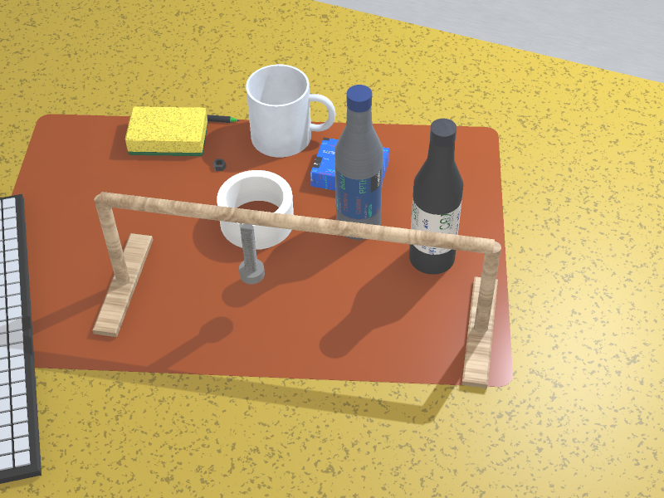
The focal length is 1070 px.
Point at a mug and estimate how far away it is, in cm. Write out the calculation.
Pixel: (286, 119)
Edges: (249, 77), (309, 141)
Apparent size = sqrt((309 - 249)^2 + (141 - 77)^2) = 88 px
Real size ≈ 12.4 cm
Distance = focal length * real size / apparent size = 1070 * 12.4 / 88 = 150.8 cm
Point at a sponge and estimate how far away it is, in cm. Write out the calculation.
Pixel: (167, 131)
Edges: (127, 130), (206, 132)
Apparent size = sqrt((206 - 127)^2 + (132 - 130)^2) = 79 px
Real size ≈ 11.2 cm
Distance = focal length * real size / apparent size = 1070 * 11.2 / 79 = 151.7 cm
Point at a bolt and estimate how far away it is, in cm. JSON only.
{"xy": [251, 263], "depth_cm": 127.5}
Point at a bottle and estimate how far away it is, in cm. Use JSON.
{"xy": [436, 198], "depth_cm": 126.9}
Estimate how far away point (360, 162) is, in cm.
130.7
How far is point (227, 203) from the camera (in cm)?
141.6
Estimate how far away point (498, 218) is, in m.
1.44
